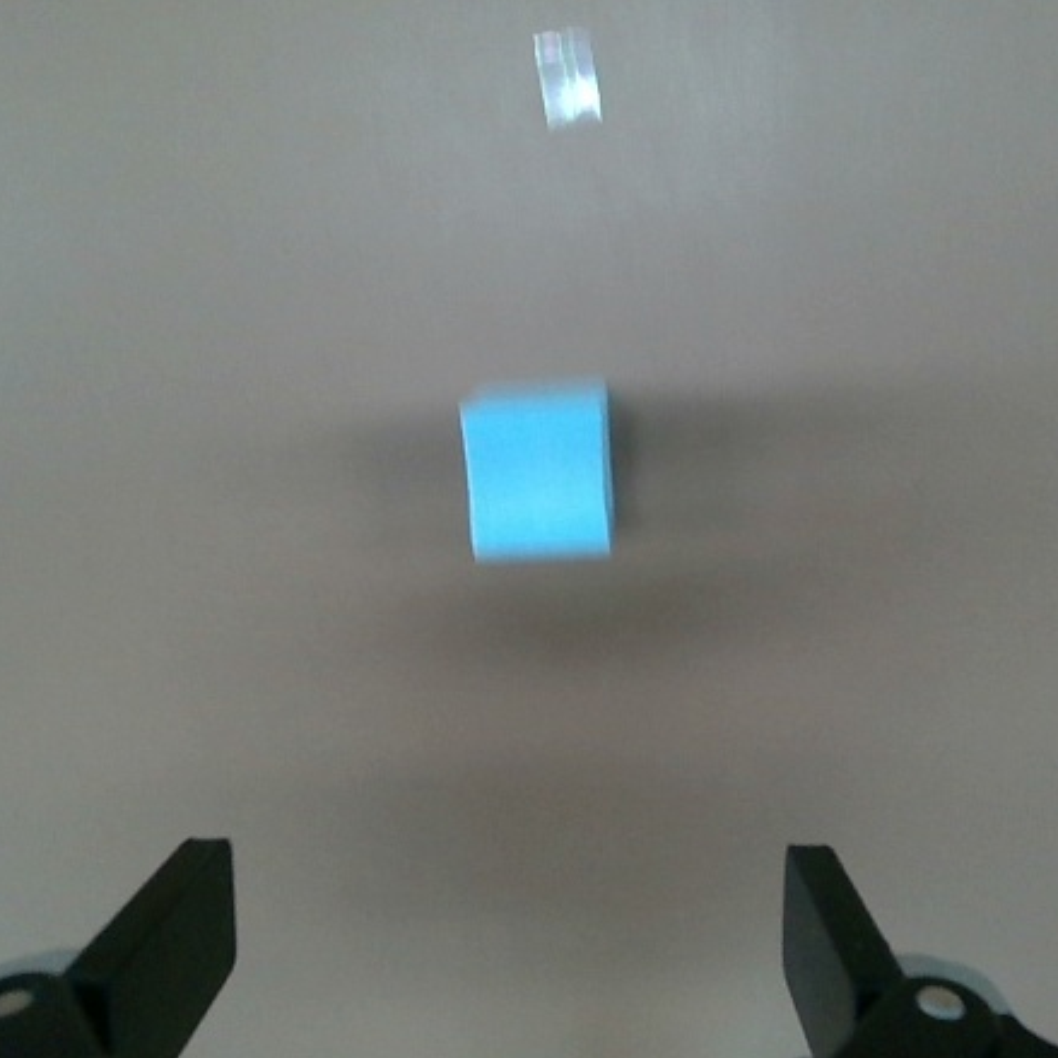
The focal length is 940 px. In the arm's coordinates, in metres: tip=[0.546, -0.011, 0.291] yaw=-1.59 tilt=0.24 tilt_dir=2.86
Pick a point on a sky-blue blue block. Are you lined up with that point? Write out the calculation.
Sky-blue blue block: pixel (533, 439)
Going straight down, the gripper lands at: (581, 482)
Offset right in the image ≈ -0.019 m
Offset up in the image ≈ 0.018 m
Image right, in the arm's axes = (cos(yaw), sin(yaw)) = (cos(-1.59), sin(-1.59)) = (-0.019, -1.000)
Image up, in the arm's axes = (-sin(yaw), cos(yaw)) = (1.000, -0.019)
Move = offset right * image right + offset up * image up = -0.019 * (-0.019, -1.000) + 0.018 * (1.000, -0.019) = (0.018, 0.019) m
Target = tip + move = (0.546, -0.011) + (0.018, 0.019) = (0.564, 0.008) m
Length of the move = sqrt(0.018^2 + 0.019^2) = 0.026 m
Lined up (within 0.02 m)? 0.026 >= 0.02, so no
